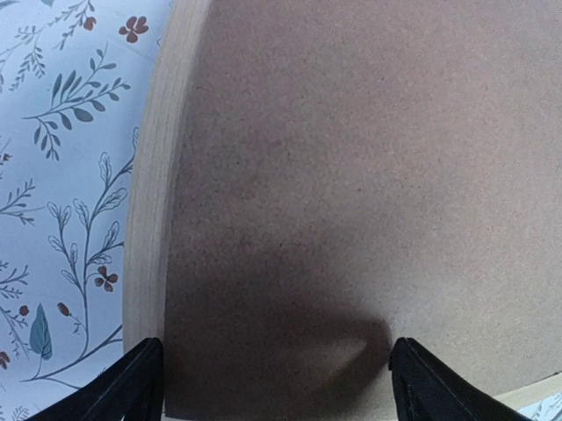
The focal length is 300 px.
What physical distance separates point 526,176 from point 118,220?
0.20 m

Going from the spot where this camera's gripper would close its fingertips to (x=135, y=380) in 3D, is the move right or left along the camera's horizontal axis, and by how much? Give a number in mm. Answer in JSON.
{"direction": "left", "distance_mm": 42}

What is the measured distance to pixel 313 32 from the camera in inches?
4.34

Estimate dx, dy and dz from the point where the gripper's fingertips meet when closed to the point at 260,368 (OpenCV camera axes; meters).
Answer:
(-0.007, 0.010, 0.008)

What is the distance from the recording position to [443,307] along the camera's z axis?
0.350 ft

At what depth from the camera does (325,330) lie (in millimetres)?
104

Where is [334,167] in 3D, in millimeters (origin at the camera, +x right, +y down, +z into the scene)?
(20, -14, 107)

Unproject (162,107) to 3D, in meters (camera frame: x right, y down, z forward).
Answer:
(-0.048, -0.040, 0.112)

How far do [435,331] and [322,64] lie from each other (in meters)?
0.12

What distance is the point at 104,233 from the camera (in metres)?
0.12

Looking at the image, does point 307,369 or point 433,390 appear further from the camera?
point 307,369

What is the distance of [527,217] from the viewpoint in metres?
0.11

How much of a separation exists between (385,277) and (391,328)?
0.070 ft

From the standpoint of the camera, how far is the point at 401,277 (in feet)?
0.35

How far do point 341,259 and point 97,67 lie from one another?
144mm

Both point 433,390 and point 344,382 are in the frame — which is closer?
point 433,390

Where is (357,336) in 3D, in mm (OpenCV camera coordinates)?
(30, 50, 104)

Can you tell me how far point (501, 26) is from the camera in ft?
0.39

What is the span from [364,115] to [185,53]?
78 millimetres

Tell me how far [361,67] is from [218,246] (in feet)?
0.30

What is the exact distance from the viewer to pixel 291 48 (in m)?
0.11

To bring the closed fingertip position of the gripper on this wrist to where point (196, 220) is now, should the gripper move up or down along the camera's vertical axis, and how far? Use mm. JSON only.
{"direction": "up", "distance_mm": 47}

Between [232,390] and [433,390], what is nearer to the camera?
[433,390]

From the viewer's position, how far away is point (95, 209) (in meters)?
0.12

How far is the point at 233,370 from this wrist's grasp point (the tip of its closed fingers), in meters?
0.02
